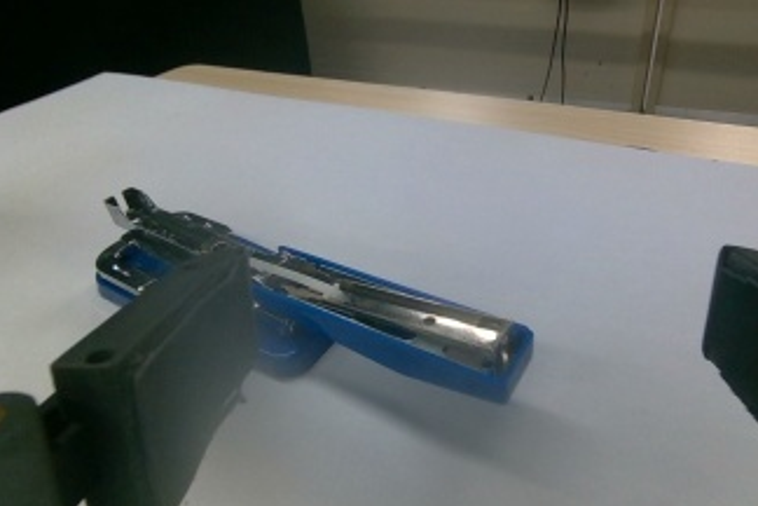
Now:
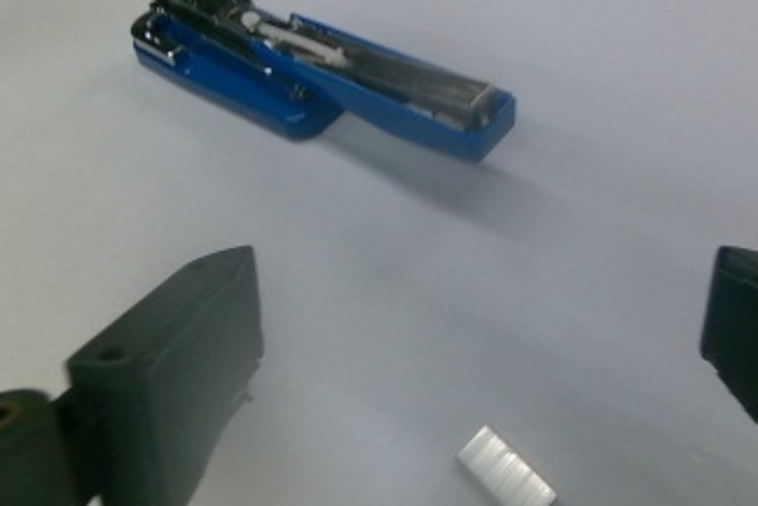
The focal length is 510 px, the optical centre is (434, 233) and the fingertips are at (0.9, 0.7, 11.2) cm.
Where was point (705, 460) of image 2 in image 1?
out of view
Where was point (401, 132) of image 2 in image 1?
[408, 369]
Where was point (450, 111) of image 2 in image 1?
[464, 347]
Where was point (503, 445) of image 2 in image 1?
out of view
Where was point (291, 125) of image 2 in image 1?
[279, 362]
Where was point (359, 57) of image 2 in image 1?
[356, 291]
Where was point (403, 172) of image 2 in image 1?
[406, 409]
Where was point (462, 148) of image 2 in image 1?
[481, 388]
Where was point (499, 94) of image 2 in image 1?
[517, 329]
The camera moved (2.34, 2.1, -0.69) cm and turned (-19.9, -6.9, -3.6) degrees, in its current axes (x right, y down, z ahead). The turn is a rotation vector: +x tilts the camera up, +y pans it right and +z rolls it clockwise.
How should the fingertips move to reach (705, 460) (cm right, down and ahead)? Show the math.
In image 1: out of view, so can't triangulate
Depth by eye ≈ 13.0 cm
Right of the camera = (x - centre x) × depth / focal length = (705 - 434) × 13.0 / 510 = 6.9 cm
Down from the camera = (y - centre y) × depth / focal length = (460 - 233) × 13.0 / 510 = 5.8 cm
Offset = (right, down, depth) - fingertips = (6.9, 5.8, 13.0) - (0.9, 0.7, 11.2) = (6.0, 5.1, 1.8) cm
Would the fingertips close on that exact spot? no
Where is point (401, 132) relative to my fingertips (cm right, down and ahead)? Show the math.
In image 1: (408, 369)
Lens distortion: small
Without the rotation = (408, 369) rotated by (19.9, 6.9, 3.6) degrees = (467, 189)
Disparity in x = 467 - 401 = 66 px
Pixels from centre = 467 - 434 = 33 px
Depth = (focal length × move right - pixels from centre × move ahead) / disparity = (510 × 2.34 - 33 × (-0.69)) / 66 = (1193.4 - (-22.77)) / 66 = 1216.17 / 66 = 18.4 cm
Right of the camera = (x - centre x) × depth / focal length = (401 - 434) × 18.4 / 510 = -1.2 cm
Down from the camera = (y - centre y) × depth / focal length = (132 - 233) × 18.4 / 510 = -3.6 cm
Offset = (right, down, depth) - fingertips = (-1.2, -3.6, 18.4) - (0.9, 0.7, 11.2) = (-2.1, -4.3, 7.2) cm
Would the fingertips close on that exact spot? no
